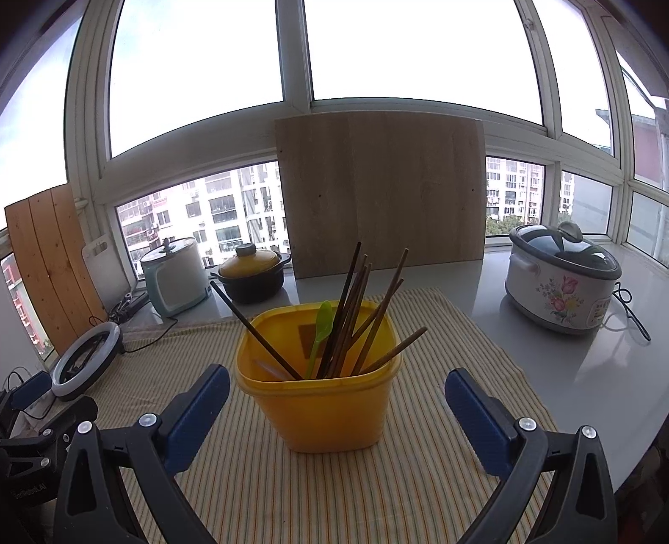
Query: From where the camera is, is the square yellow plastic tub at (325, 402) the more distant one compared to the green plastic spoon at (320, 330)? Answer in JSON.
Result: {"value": false}
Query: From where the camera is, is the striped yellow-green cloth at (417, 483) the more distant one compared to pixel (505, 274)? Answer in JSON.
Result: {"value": false}
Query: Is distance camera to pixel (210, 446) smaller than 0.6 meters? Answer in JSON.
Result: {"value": true}
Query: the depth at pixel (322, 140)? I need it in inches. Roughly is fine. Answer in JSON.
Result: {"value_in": 21}
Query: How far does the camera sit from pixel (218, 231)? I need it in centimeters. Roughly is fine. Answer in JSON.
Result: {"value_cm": 70}
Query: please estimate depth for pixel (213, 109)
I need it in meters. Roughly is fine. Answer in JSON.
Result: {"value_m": 0.53}
